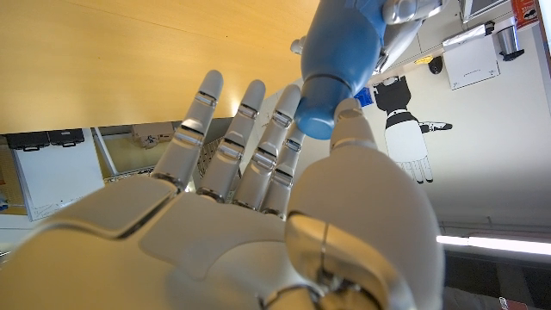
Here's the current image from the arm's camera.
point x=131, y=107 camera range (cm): 102.4
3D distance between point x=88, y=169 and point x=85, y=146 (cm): 46.9
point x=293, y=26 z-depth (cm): 71.1
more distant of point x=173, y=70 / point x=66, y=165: point x=66, y=165
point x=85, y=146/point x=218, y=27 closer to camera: point x=218, y=27
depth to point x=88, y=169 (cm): 409.8
